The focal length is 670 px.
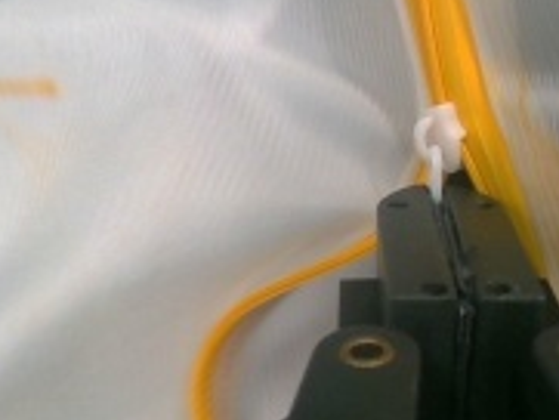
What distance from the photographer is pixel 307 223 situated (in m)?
0.128

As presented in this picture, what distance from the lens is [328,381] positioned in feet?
0.216

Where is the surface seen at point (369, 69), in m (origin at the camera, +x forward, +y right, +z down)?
(0.141, 0.019, -0.030)

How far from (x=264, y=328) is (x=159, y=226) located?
0.027m

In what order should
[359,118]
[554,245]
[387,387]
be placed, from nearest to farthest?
[387,387] < [554,245] < [359,118]

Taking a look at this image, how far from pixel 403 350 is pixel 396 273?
0.53 inches

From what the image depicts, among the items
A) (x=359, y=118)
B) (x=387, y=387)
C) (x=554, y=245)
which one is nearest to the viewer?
(x=387, y=387)

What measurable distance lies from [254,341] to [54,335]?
4.0 centimetres

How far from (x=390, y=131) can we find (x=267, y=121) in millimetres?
25

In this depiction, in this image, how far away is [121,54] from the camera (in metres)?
0.152

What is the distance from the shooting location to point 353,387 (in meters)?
0.065

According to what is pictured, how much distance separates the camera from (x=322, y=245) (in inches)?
5.02

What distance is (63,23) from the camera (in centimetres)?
15.9

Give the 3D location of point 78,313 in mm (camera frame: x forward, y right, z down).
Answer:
(125, -35, 18)

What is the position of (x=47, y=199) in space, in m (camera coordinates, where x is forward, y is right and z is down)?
(0.145, -0.047, -0.002)

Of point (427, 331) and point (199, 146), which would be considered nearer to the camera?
point (427, 331)

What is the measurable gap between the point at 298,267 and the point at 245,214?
0.014 meters

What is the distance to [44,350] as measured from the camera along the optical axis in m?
0.137

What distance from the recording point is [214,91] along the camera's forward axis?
0.144m

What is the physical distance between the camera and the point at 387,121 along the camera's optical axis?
0.135m

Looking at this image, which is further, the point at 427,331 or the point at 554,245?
the point at 554,245
